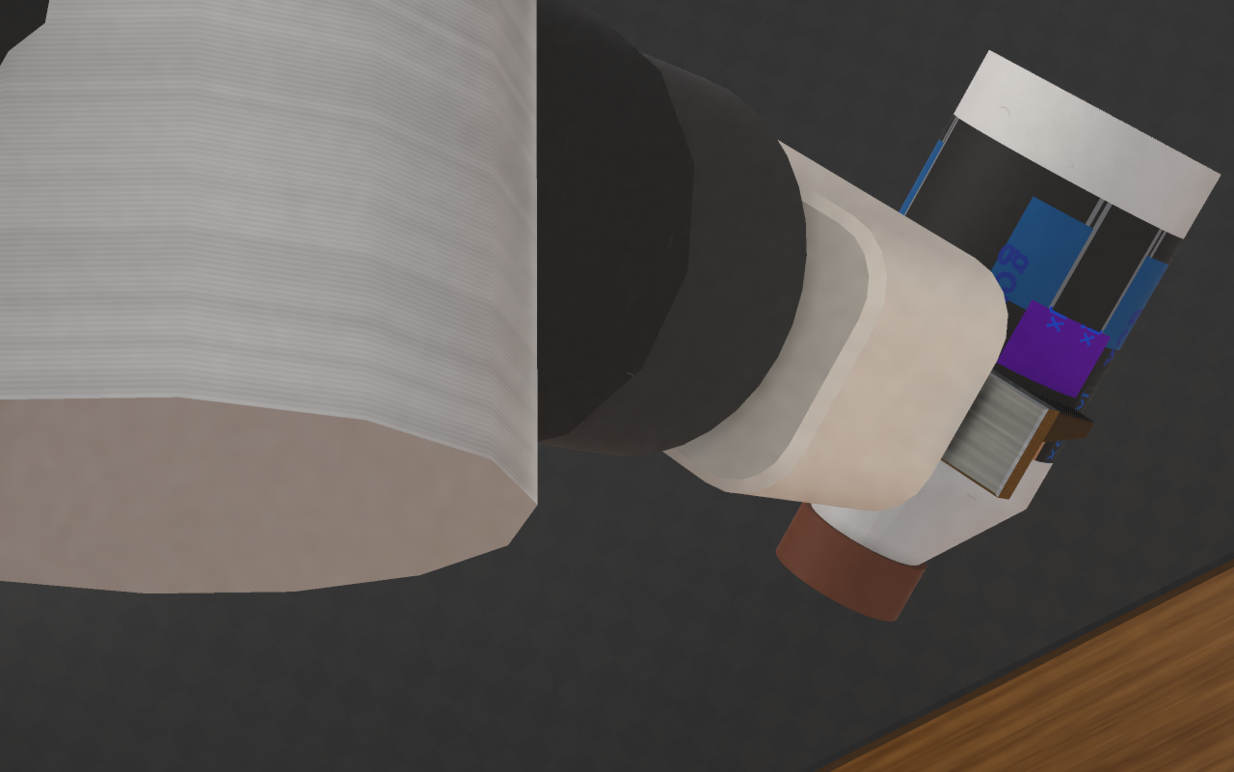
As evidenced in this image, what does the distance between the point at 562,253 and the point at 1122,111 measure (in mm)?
548

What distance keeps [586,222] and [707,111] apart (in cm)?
5.1

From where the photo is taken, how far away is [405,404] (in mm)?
262

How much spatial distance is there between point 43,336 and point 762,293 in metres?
0.145

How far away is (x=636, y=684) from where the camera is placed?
76.7 centimetres

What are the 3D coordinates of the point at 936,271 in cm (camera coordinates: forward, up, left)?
(39.3, 1.9, -5.3)

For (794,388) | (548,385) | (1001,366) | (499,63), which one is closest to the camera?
(499,63)

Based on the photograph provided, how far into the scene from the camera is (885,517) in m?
0.494

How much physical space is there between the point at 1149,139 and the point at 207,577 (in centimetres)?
22.8

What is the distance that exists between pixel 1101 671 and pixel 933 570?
95.4 cm

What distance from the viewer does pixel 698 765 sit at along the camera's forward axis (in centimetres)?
75.9

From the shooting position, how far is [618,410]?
1.183 feet

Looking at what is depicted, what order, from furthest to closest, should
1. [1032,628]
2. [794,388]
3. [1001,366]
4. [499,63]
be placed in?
[1032,628]
[1001,366]
[794,388]
[499,63]

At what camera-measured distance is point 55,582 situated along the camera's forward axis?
326 millimetres

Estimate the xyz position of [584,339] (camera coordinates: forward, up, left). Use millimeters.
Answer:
(333, 7, 5)

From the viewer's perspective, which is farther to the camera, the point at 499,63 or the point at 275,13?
the point at 499,63

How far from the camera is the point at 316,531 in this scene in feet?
0.989

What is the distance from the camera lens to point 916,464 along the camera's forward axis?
0.413 meters

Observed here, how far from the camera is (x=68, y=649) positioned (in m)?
0.769

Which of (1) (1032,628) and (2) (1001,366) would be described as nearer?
(2) (1001,366)

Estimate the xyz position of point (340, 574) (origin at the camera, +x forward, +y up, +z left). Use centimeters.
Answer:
(32.4, -2.6, 3.8)
